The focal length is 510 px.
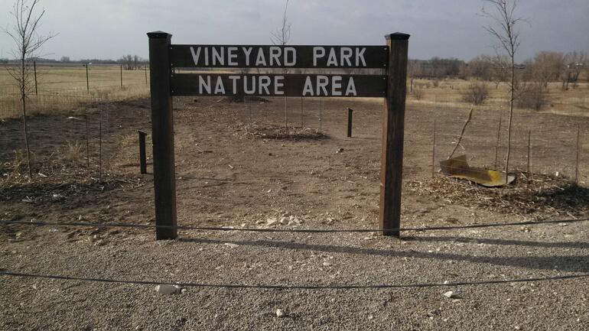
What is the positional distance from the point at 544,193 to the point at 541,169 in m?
3.21

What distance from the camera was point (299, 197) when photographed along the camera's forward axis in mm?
8172

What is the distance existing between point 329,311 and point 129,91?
27792mm

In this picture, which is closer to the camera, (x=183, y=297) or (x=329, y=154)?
(x=183, y=297)

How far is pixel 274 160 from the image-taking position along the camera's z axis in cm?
1175

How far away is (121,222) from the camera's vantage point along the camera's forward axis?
21.7 feet

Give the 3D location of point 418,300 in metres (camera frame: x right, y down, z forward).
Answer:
(1.01, 1.10, 4.11)

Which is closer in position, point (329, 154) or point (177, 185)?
point (177, 185)

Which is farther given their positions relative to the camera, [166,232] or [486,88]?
[486,88]

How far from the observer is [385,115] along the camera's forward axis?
18.6 feet

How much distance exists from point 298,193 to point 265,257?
3457 mm

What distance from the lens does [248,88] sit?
5.62 meters

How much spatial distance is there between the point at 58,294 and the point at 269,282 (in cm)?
176

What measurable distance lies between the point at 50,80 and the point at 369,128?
118ft

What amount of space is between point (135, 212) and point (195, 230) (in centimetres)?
150

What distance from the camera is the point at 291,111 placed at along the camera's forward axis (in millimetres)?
25844

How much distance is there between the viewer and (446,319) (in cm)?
381

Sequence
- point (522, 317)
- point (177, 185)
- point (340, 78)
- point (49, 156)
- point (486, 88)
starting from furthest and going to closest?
point (486, 88) → point (49, 156) → point (177, 185) → point (340, 78) → point (522, 317)

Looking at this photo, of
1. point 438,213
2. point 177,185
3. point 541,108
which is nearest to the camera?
point 438,213

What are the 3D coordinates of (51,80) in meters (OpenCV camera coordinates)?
(-21.22, -7.42, 44.28)

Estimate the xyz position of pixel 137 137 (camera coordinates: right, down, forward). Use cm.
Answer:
(-474, -85, 1530)

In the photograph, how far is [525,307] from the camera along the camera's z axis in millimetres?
3994

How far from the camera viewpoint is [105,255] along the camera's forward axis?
514 cm
